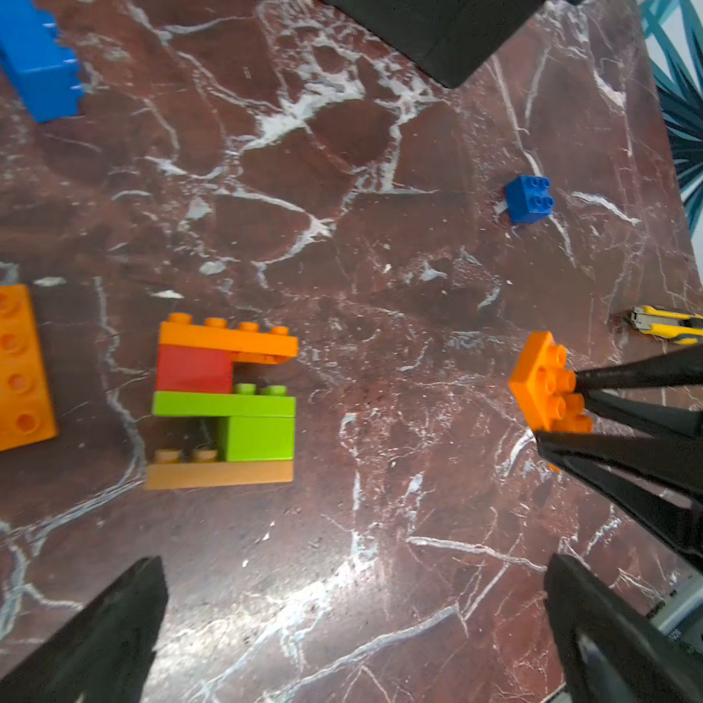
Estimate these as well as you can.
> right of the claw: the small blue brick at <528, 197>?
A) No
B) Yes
B)
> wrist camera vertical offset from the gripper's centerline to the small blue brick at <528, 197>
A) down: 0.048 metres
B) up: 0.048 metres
B)
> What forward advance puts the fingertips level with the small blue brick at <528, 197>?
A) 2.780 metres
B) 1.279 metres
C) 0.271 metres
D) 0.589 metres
C)
